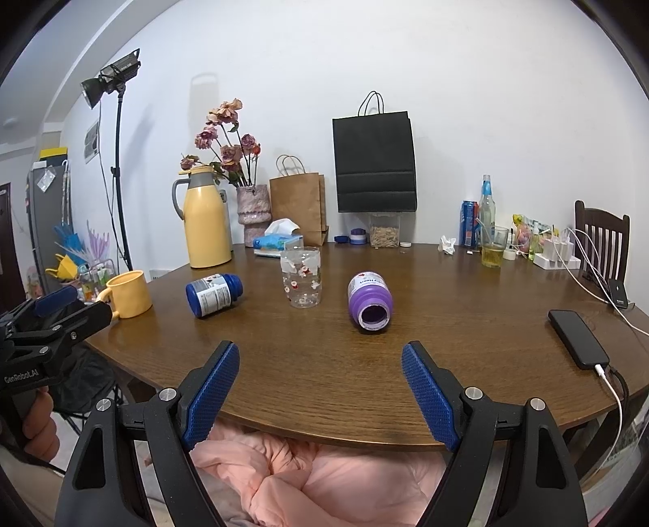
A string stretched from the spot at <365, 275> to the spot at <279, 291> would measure 19.7 cm.
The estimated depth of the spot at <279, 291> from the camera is 50.1 cm.
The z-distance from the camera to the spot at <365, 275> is 38.0 cm.
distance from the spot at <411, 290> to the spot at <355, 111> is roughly 68.6 cm
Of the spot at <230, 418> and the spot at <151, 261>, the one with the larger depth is the spot at <151, 261>.
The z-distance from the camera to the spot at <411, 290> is 46.9 cm.
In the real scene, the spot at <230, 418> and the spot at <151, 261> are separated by 146.9 cm, point to point.
